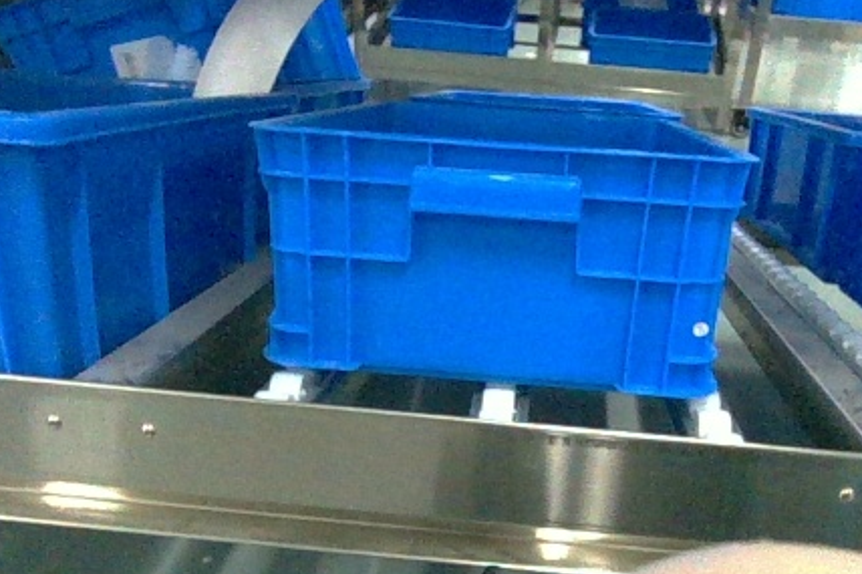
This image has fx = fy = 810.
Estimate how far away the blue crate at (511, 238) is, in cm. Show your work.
True size: about 29.4 cm
Edges: (273, 220), (725, 255)
Apparent size = sqrt((725 - 273)^2 + (255 - 220)^2) = 453 px
Depth = focal length * true size / apparent size = 810 * 29.4 / 453 = 52.6 cm
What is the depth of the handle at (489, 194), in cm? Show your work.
True size: about 10.4 cm
Edges: (411, 189), (580, 201)
Apparent size = sqrt((580 - 411)^2 + (201 - 189)^2) = 169 px
Depth = focal length * true size / apparent size = 810 * 10.4 / 169 = 49.8 cm
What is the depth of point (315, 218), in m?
0.526
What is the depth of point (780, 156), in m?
1.090
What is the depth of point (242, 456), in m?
0.493
